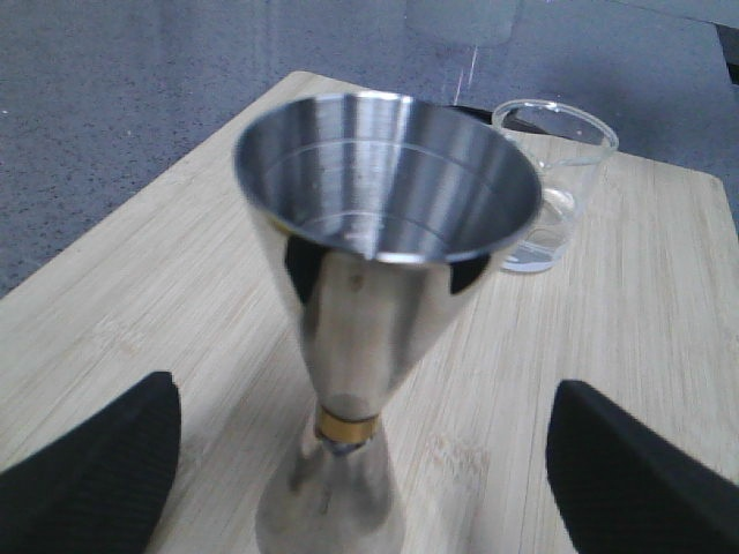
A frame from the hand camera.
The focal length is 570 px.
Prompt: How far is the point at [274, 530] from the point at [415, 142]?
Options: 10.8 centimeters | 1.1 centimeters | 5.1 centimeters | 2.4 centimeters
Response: 10.8 centimeters

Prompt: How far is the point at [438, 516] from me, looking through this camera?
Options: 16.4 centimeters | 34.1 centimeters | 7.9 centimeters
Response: 16.4 centimeters

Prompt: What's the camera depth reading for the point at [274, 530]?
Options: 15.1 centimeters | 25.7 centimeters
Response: 15.1 centimeters

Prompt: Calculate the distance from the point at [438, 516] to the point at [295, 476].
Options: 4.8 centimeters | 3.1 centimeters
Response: 4.8 centimeters

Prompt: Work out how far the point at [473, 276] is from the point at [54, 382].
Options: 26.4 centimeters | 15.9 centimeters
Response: 15.9 centimeters

